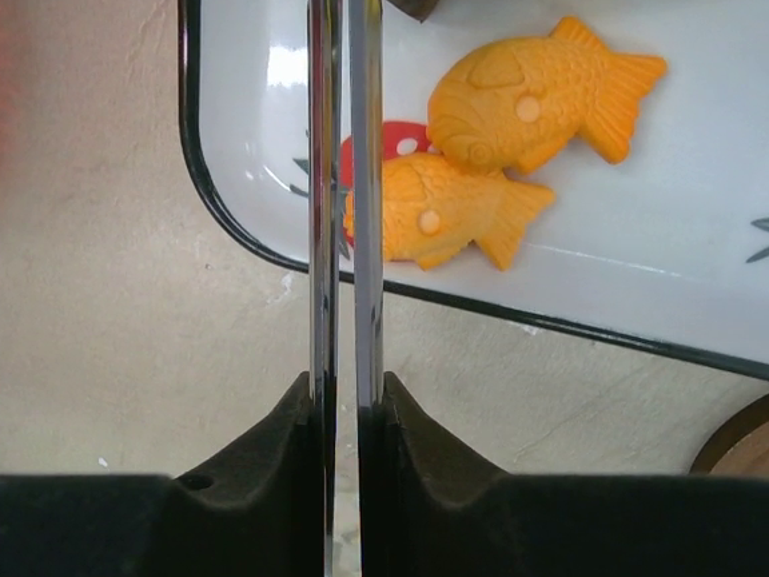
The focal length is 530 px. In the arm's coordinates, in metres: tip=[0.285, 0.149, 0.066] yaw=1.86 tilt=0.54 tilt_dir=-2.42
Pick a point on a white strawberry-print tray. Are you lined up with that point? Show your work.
White strawberry-print tray: at (646, 258)
Spot straight below the gripper: (385, 311)
Gap right in the image: about 0.085 m
Gap up in the image: about 0.028 m
Image right, in the arm's axes = (cos(yaw), sin(yaw)) = (cos(1.86), sin(1.86)) = (-0.285, 0.958)
Image up, in the arm's axes = (-sin(yaw), cos(yaw)) = (-0.958, -0.285)
Move = gap right * image right + gap up * image up = 0.085 * (-0.285, 0.958) + 0.028 * (-0.958, -0.285) = (-0.051, 0.073) m
Goal = tip + move = (0.285, 0.149) + (-0.051, 0.073) = (0.234, 0.222) m
Length of the move = sqrt((-0.051)^2 + 0.073^2) = 0.089 m
Lined up (within 0.02 m)? 0.089 >= 0.02, so no
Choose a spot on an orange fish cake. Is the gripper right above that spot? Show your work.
Orange fish cake: at (513, 102)
Spot straight below the gripper: (385, 311)
Gap right in the image: about 0.039 m
Gap up in the image: about 0.074 m
Image right, in the arm's axes = (cos(yaw), sin(yaw)) = (cos(1.86), sin(1.86)) = (-0.285, 0.958)
Image up, in the arm's axes = (-sin(yaw), cos(yaw)) = (-0.958, -0.285)
Move = gap right * image right + gap up * image up = 0.039 * (-0.285, 0.958) + 0.074 * (-0.958, -0.285) = (-0.082, 0.016) m
Goal = tip + move = (0.285, 0.149) + (-0.082, 0.016) = (0.203, 0.165) m
Length of the move = sqrt((-0.082)^2 + 0.016^2) = 0.084 m
Lined up (within 0.02 m)? 0.084 >= 0.02, so no
